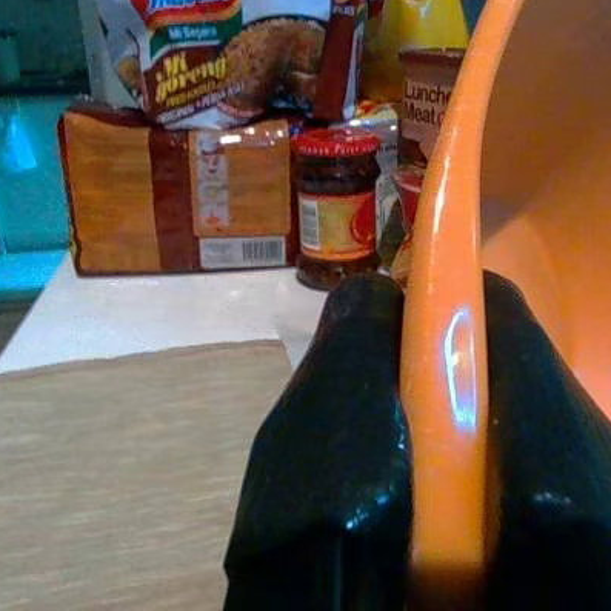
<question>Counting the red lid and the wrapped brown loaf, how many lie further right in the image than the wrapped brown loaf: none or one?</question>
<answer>One.</answer>
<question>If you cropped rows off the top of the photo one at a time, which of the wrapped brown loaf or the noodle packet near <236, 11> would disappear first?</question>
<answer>The noodle packet.</answer>
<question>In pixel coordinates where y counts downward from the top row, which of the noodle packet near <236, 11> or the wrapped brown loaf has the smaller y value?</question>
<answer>The noodle packet.</answer>
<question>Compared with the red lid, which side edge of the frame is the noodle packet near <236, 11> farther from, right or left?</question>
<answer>Right.</answer>
